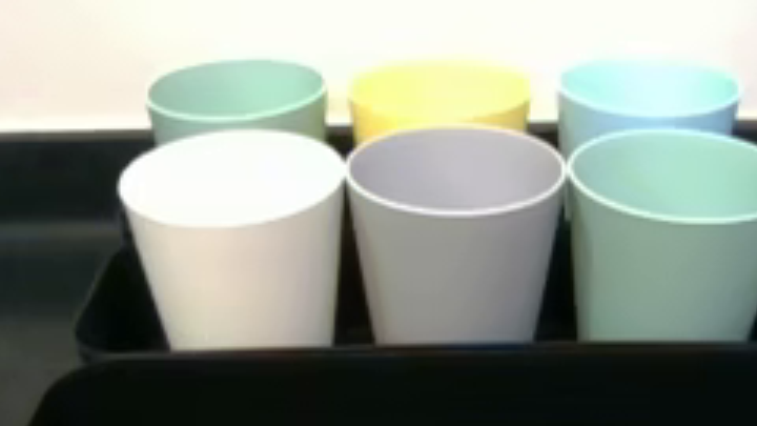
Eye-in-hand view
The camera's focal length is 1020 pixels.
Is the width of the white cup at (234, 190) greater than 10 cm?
no
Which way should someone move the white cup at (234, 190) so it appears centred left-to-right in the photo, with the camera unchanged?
right
